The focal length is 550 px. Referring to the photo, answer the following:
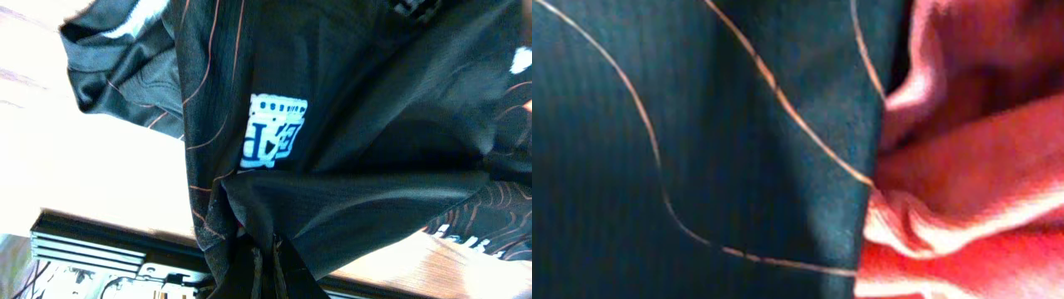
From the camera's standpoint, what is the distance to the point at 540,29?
88 mm

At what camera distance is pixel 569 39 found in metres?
0.089

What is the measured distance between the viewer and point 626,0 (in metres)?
0.086

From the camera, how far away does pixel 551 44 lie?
8.9cm

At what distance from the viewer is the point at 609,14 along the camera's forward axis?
8.7 cm

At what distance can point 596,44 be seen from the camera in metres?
0.091

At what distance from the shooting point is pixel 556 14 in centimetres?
8.6
